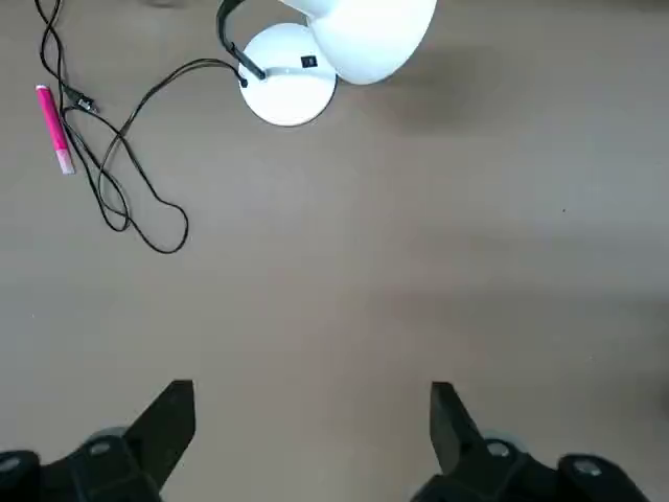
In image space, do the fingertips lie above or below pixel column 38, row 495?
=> above
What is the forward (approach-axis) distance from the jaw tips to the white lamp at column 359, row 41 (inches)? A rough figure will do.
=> 7 in
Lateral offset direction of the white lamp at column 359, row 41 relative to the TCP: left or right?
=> right
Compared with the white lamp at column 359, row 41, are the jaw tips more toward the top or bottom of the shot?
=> bottom
